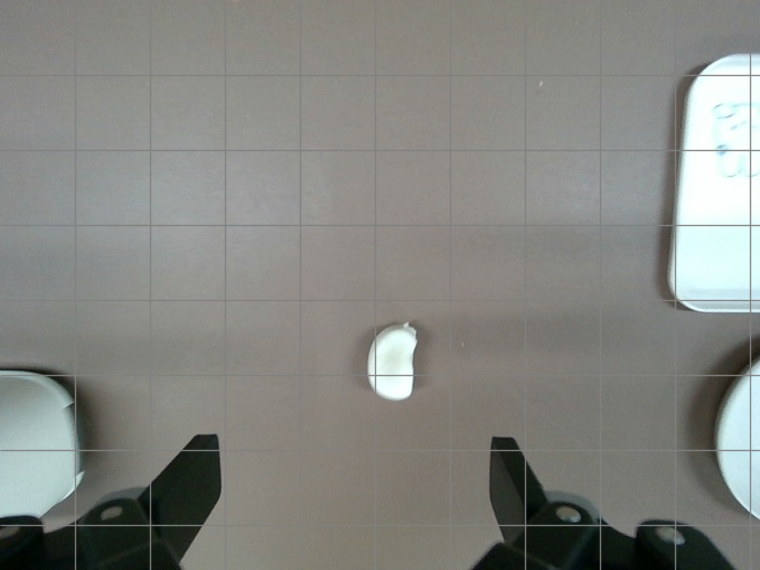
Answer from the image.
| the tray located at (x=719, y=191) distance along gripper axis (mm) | 260 |
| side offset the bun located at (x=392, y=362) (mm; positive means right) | 18 |
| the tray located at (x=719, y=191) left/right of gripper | right |
